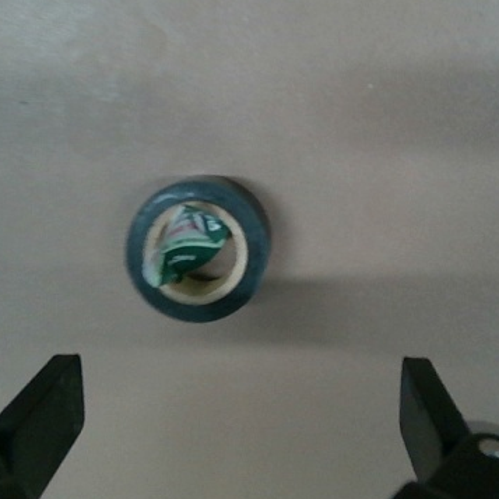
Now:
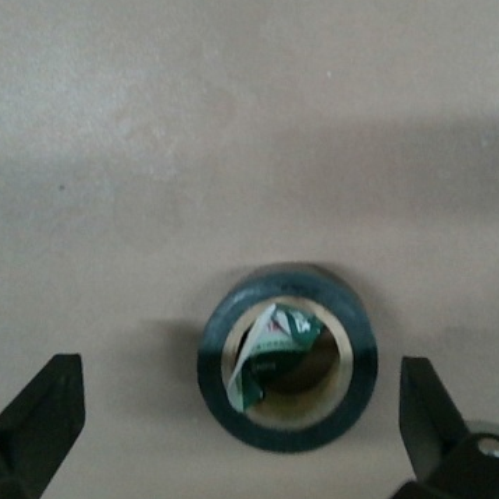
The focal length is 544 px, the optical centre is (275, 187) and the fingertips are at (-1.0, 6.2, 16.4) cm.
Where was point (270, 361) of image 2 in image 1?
[190, 254]
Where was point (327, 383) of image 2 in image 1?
[230, 272]
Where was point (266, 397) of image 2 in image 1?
[181, 280]
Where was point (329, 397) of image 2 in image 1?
[228, 281]
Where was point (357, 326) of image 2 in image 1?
[253, 228]
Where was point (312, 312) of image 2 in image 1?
[216, 214]
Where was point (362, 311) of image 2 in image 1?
[260, 216]
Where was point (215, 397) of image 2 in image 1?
[137, 275]
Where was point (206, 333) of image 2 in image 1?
[134, 226]
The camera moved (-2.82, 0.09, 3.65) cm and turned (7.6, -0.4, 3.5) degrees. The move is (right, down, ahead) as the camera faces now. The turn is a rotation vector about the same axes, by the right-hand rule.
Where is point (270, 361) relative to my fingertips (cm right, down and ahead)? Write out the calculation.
Same point in image 1: (190, 254)
Lens distortion: small
With the camera's turn undone = (190, 254) rotated by (-7.6, 0.4, -3.5) degrees = (198, 334)
Shift in x = 198 - 270 = -72 px
Pixels from centre = 198 - 275 = -77 px
Depth = (focal length * move right - pixels from centre * move ahead) / shift = (544 * (-2.82) - (-77) * 3.65) / (-72) = (-1534.08 - (-281.05)) / (-72) = -1253.03 / (-72) = 17.4 cm
Right of the camera = (x - centre x) * depth / focal length = (270 - 275) * 17.4 / 544 = -0.2 cm
Down from the camera = (y - centre y) * depth / focal length = (361 - 187) * 17.4 / 544 = 5.6 cm
From the fingertips = (right, down, depth) - fingertips = (-0.2, 5.6, 17.4) - (-1.0, 6.2, 16.4) = (0.8, -0.6, 1.0) cm
If I closed now, would that point be between the fingertips? maybe
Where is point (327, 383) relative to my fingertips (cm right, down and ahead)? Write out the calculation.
Same point in image 1: (230, 272)
Lens distortion: small
With the camera's turn undone = (230, 272) rotated by (-7.6, 0.4, -3.5) degrees = (240, 350)
Shift in x = 240 - 327 = -87 px
Pixels from centre = 240 - 275 = -35 px
Depth = (focal length * move right - pixels from centre * move ahead) / shift = (544 * (-2.82) - (-35) * 3.65) / (-87) = (-1534.08 - (-127.75)) / (-87) = -1406.33 / (-87) = 16.2 cm
Right of the camera = (x - centre x) * depth / focal length = (327 - 275) * 16.2 / 544 = 1.5 cm
Down from the camera = (y - centre y) * depth / focal length = (383 - 187) * 16.2 / 544 = 5.8 cm
From the fingertips = (right, down, depth) - fingertips = (1.5, 5.8, 16.2) - (-1.0, 6.2, 16.4) = (2.5, -0.4, -0.2) cm
If I closed now, would that point be between the fingertips? maybe
